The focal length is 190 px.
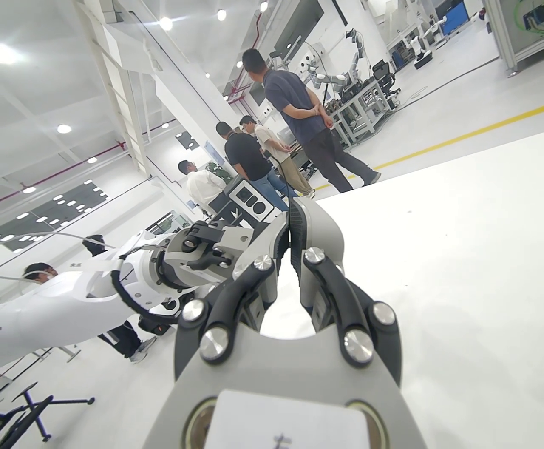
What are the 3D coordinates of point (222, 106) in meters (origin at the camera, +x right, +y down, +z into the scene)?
(-1.570, -2.448, 4.459)

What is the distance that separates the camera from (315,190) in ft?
10.837

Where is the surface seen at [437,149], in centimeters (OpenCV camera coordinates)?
(145.5, -58.6, 184.2)

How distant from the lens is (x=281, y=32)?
211.40 inches

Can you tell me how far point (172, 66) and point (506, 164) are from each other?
5485 mm

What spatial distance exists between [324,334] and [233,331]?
0.030 metres

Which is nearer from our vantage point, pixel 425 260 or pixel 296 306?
pixel 425 260

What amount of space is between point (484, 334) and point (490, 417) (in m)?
0.068

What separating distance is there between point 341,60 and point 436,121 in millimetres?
3987

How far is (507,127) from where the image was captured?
146.3cm

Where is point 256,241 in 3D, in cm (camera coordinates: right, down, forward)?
(-1.7, 1.7, 10.3)

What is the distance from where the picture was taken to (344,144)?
3.973 meters

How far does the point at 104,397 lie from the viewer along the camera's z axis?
2085 millimetres

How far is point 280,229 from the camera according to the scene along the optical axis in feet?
0.362

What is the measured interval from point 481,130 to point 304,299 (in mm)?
2386

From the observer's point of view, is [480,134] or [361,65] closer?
[480,134]

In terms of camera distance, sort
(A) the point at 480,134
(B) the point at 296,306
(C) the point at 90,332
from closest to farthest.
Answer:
(C) the point at 90,332 → (B) the point at 296,306 → (A) the point at 480,134

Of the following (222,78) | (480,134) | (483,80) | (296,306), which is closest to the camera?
(296,306)

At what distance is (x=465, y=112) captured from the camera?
205.8 centimetres

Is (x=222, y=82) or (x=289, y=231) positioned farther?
(x=222, y=82)

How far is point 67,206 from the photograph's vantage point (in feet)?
17.303

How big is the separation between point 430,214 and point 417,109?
3.720 meters

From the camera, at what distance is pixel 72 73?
3.905 metres
